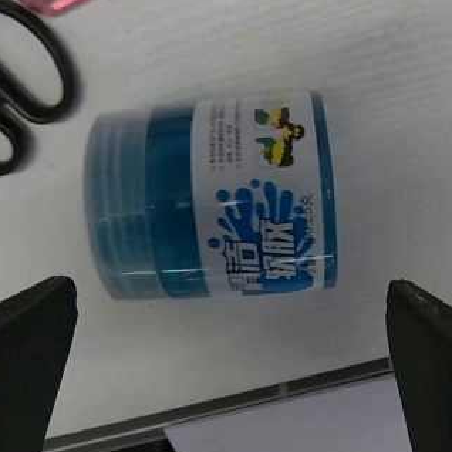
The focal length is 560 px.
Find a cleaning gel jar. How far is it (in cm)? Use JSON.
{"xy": [209, 195], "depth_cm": 15.3}
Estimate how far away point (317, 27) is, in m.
0.189
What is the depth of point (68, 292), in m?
0.148
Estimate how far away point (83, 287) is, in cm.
24.1
